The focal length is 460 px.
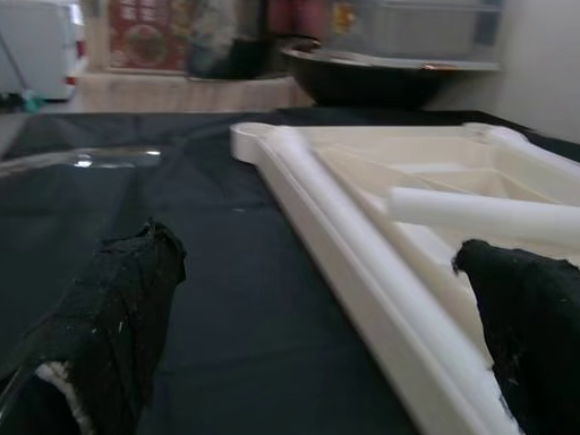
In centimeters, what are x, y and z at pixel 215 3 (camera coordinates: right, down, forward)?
(-16.4, -47.3, 99.4)

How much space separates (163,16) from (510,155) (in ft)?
2.591

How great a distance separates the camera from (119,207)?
1.280 ft

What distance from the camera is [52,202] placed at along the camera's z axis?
0.393 meters

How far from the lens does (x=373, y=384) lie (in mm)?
235

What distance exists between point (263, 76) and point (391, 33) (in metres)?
0.430

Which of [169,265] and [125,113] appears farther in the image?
[125,113]

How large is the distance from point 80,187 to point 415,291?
0.315 metres

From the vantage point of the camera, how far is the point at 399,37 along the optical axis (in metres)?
0.771

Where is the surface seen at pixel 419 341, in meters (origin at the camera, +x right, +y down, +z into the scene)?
(0.065, 0.062, 0.234)

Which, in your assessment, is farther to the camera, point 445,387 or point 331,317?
point 331,317

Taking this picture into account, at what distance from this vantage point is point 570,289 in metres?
0.075

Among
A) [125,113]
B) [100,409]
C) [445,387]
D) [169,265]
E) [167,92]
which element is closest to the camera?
[100,409]

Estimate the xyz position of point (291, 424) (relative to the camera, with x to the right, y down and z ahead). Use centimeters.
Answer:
(0.1, 9.3, 21.1)

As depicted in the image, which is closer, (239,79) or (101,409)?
(101,409)

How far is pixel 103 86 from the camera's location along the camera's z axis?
3.239 ft

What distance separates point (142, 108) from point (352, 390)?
0.935 metres

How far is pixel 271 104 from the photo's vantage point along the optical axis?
110.0 centimetres

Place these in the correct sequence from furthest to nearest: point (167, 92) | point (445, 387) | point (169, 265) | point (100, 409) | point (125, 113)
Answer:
point (167, 92) > point (125, 113) > point (445, 387) > point (169, 265) > point (100, 409)

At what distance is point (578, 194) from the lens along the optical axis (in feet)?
1.494

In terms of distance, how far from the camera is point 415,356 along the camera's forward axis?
0.229 metres

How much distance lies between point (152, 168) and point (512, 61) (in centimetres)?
67.3

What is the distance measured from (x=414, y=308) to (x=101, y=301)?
211 millimetres
